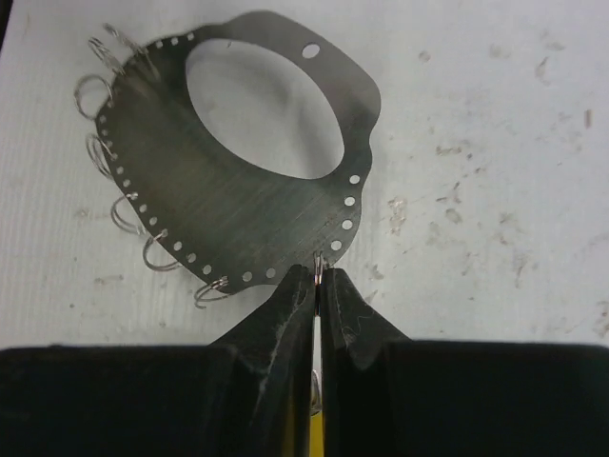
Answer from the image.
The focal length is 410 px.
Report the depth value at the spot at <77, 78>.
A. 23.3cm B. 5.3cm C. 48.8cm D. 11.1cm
A
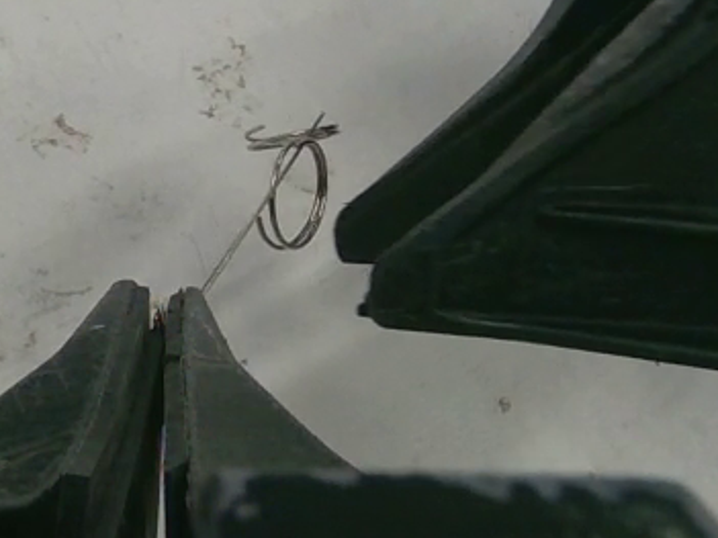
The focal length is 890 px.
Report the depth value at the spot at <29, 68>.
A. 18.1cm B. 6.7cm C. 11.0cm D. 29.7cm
D
